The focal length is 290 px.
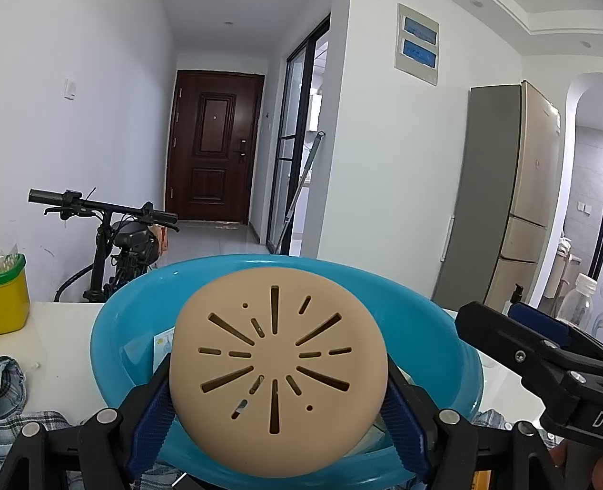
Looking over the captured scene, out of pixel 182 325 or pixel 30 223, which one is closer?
pixel 182 325

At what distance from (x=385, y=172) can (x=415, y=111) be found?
44.2cm

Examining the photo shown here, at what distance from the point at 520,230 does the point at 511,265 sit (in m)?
0.22

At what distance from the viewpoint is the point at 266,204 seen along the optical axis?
11.070ft

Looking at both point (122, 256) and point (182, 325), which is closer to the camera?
point (182, 325)

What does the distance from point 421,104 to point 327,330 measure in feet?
5.93

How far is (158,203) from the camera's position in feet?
10.81

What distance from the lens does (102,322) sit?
18.5cm

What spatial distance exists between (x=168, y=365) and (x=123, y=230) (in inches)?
45.60

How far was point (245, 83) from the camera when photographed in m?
3.54

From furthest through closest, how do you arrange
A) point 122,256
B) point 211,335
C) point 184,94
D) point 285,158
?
point 184,94 → point 285,158 → point 122,256 → point 211,335

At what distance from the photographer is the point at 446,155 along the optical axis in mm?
1642

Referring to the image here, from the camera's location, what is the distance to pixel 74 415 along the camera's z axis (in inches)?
6.96

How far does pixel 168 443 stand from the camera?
0.10 meters

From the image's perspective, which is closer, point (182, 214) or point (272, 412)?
point (272, 412)

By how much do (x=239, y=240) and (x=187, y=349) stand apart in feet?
11.62

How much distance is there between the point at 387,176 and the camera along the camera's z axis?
1.58 m

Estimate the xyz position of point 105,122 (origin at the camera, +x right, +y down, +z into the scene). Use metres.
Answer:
(-1.090, -0.748, 1.294)

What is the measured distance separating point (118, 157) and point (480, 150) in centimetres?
235.1

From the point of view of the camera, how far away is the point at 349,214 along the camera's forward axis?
1.60 metres

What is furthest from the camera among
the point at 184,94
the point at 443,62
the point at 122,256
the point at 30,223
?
the point at 184,94

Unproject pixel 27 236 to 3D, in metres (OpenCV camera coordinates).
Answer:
(-0.938, -0.067, 0.680)

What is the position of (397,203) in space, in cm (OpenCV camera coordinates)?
(56.2, -25.3, 164.7)
